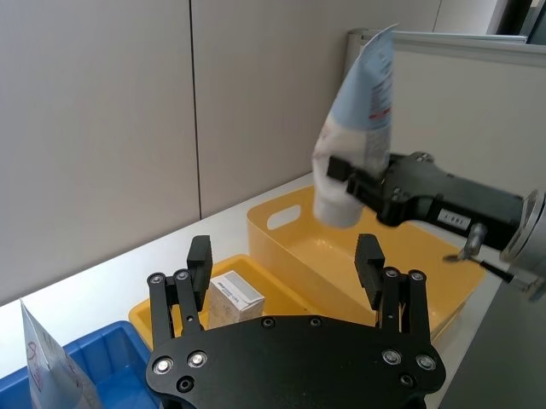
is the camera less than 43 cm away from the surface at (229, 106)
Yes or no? No.
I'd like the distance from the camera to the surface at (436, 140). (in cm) About 73.7 cm.
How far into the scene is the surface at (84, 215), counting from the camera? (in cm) About 48.8 cm.
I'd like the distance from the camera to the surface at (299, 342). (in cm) About 11.0 cm.
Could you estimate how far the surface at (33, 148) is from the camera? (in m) About 0.398 m.
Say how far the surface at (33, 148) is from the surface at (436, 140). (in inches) About 28.9 in.
